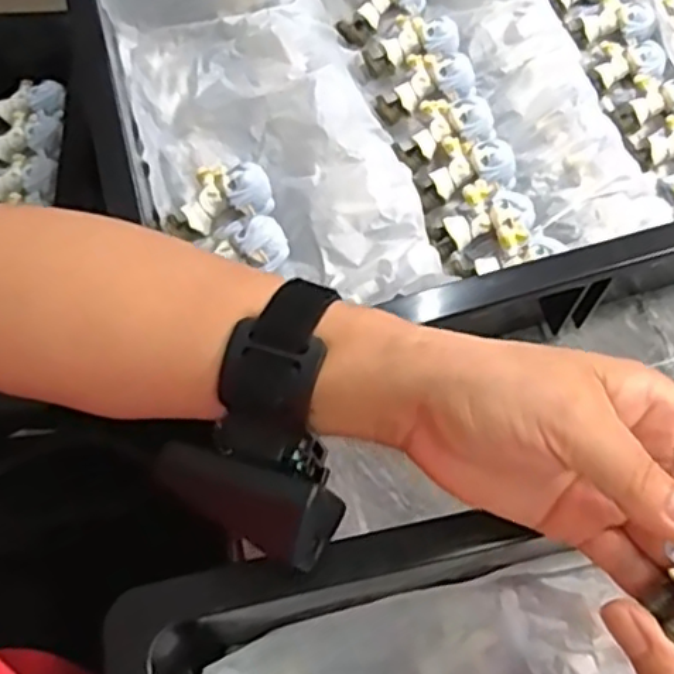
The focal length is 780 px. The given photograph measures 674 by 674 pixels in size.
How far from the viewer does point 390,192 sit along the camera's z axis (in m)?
0.40

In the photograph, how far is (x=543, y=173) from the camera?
42.3cm

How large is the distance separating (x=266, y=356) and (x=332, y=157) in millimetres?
172

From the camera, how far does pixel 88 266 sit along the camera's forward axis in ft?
0.95

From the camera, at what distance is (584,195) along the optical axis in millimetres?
407

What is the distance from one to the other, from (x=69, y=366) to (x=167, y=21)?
0.28 m

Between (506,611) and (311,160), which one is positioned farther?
(311,160)

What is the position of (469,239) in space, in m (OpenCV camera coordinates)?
(0.071, -0.052, 0.407)

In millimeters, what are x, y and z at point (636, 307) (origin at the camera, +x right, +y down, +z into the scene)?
(173, -18, 437)

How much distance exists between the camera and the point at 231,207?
41.6 cm

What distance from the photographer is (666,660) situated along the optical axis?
0.24 metres

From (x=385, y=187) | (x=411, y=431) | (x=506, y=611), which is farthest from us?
(x=385, y=187)

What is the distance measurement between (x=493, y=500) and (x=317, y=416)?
7.0 centimetres

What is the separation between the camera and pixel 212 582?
0.987 feet

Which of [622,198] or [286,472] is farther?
[622,198]

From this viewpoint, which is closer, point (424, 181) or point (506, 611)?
point (506, 611)

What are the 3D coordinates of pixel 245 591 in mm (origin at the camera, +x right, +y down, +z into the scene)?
(-32, 92, 300)

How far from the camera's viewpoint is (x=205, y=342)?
0.903 ft

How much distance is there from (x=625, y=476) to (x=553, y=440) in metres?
0.03

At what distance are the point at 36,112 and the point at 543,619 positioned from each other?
0.47m

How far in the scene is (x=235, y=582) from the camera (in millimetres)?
301

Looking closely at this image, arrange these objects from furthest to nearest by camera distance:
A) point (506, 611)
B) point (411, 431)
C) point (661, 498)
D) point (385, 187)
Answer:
1. point (385, 187)
2. point (506, 611)
3. point (411, 431)
4. point (661, 498)

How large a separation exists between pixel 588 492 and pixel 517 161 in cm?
22.2
